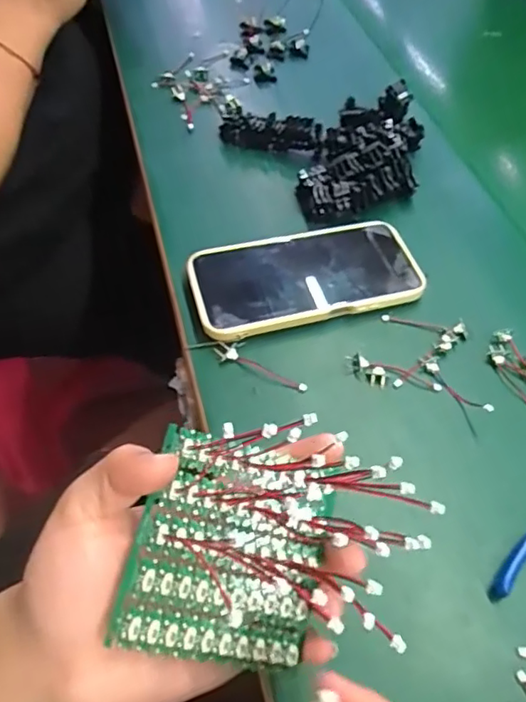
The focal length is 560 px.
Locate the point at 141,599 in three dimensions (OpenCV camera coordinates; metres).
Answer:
(-0.048, 0.099, 0.230)

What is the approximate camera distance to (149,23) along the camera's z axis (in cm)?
78.9

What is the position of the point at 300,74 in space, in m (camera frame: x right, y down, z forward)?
(0.044, -0.322, 0.636)

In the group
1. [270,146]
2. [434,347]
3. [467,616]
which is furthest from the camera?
[270,146]

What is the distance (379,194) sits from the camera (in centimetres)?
46.4

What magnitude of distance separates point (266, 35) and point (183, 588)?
638 mm

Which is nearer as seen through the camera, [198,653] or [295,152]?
[198,653]

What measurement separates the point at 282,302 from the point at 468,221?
0.269 m

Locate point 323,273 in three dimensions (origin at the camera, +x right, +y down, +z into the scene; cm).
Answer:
(4.6, -5.9, 41.6)

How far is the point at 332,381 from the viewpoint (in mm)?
382

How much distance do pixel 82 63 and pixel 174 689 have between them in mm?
598

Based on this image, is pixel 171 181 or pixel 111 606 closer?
pixel 111 606

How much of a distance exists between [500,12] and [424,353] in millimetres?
953

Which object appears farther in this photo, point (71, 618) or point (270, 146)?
point (270, 146)

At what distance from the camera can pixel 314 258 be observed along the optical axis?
42.5 centimetres

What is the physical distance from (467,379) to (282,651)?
0.733 feet

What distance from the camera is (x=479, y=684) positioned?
0.279 m

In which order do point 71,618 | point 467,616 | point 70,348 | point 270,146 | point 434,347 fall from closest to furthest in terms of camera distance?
point 71,618, point 467,616, point 434,347, point 270,146, point 70,348

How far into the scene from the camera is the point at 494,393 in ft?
1.240

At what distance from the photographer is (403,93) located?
0.531m

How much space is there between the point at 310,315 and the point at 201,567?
20.1 centimetres

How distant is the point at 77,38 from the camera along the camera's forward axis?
585 millimetres

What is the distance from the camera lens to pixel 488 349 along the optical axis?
1.302ft
